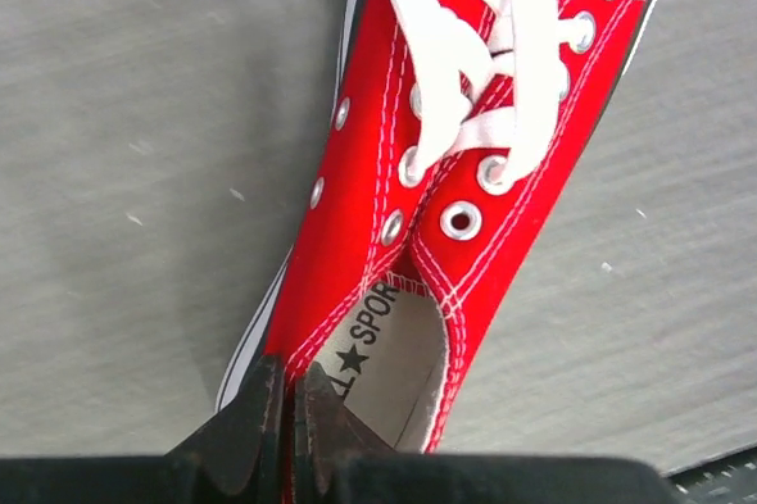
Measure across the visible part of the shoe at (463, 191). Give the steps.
Real size ≈ 6.6 cm
Edges: (332, 126), (539, 229)
Size in pixels = sqrt((539 - 332)^2 + (229 - 126)^2) = 231 px
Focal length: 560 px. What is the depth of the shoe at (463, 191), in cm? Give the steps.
Distance = focal length * real size / size in pixels = 560 * 6.6 / 231 = 16.0 cm
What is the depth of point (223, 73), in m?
0.17
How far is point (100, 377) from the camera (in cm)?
19.5
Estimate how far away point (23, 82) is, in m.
0.17
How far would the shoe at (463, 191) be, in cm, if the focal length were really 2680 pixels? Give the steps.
Distance = focal length * real size / size in pixels = 2680 * 6.6 / 231 = 76.6 cm
